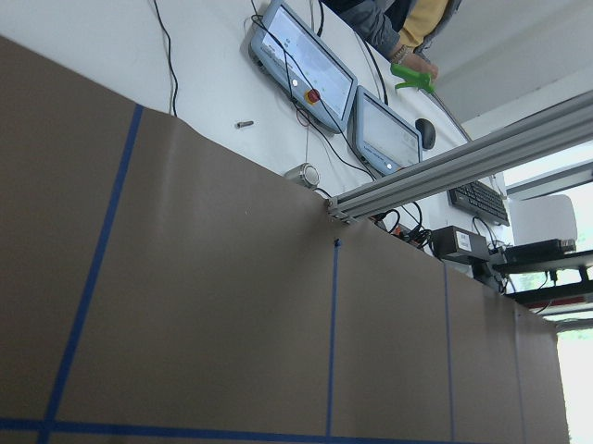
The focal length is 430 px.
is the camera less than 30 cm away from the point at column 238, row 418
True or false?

False.

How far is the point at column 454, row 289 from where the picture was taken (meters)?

1.079 m.

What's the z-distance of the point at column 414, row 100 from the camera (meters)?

1.455 m.

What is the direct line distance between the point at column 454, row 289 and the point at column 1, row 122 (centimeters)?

98.2 cm.

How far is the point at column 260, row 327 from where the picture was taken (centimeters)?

62.1 cm.

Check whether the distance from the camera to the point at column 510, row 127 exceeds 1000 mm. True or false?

False.

